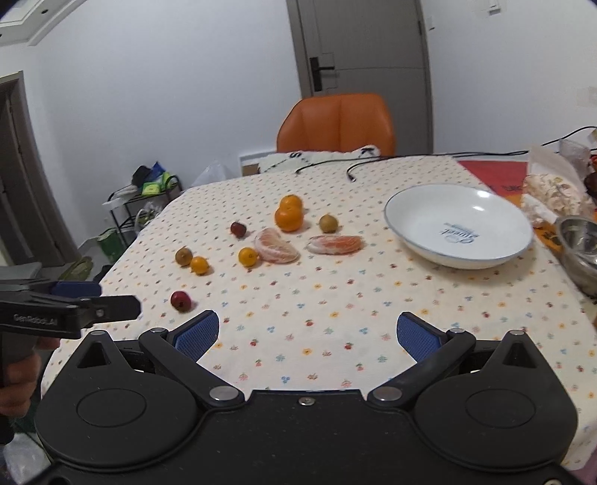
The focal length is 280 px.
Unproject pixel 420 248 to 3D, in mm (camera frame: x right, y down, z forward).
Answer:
(121, 2, 281)

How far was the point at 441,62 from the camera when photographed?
4.223ft

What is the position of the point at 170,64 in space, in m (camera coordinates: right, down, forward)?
(-0.962, -1.280, 1.481)

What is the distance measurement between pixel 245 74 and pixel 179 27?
25.52 inches

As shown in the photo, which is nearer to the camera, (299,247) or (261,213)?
(299,247)

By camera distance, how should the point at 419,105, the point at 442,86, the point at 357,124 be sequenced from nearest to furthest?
the point at 357,124 → the point at 442,86 → the point at 419,105

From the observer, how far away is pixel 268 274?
34.6 cm

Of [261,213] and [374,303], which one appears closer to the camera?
[374,303]

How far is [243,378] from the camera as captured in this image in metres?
0.22

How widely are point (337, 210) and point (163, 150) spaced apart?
190.1 centimetres

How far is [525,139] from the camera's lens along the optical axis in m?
0.79

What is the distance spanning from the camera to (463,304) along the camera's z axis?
252mm

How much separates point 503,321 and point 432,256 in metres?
0.11

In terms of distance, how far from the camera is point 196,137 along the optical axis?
5.880ft

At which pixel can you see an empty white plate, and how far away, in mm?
(459,228), 358 mm

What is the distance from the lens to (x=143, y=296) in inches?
13.38

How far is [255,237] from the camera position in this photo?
0.40 m

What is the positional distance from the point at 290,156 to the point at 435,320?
91.1cm
